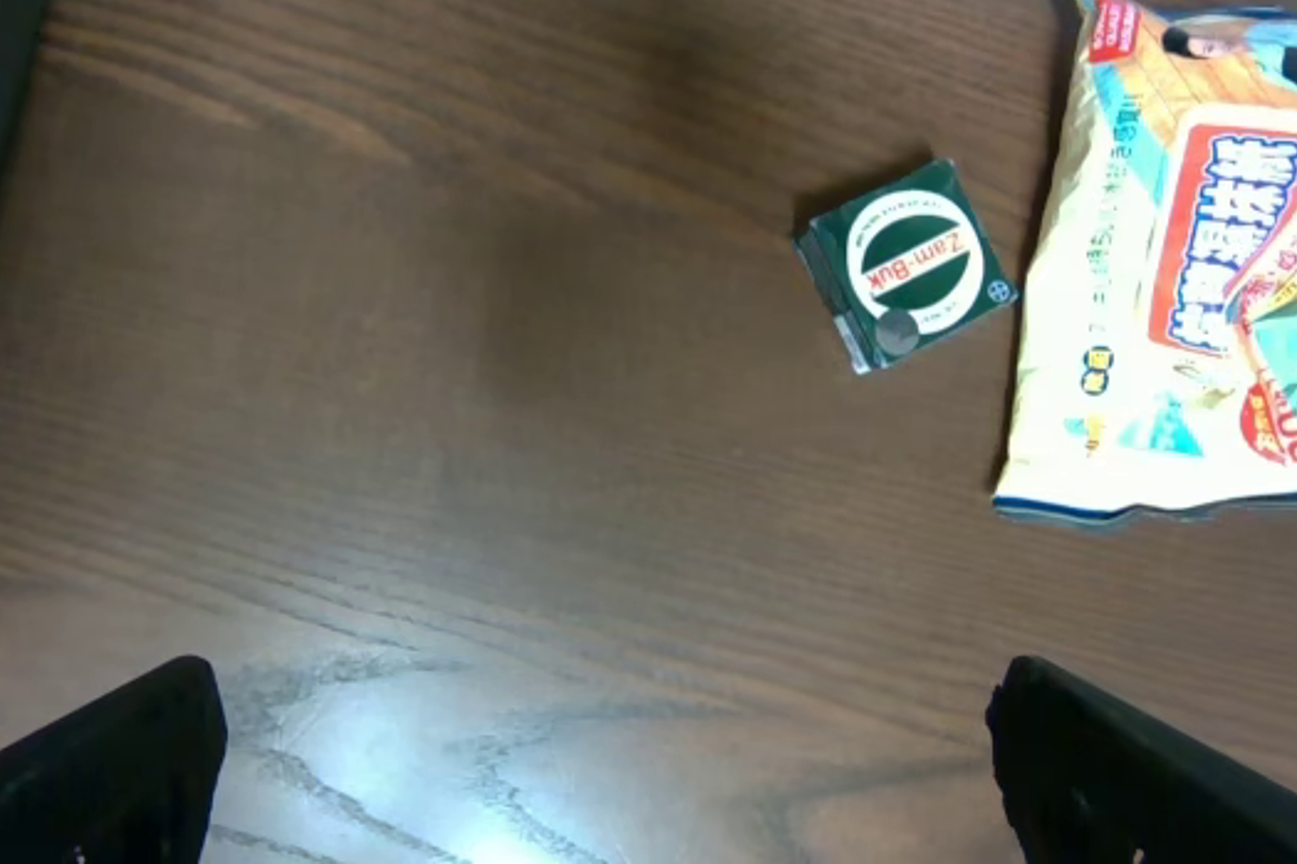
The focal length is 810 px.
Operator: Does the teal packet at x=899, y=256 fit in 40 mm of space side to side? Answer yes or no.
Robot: No
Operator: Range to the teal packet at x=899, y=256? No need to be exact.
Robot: It's about 0.30 m away.
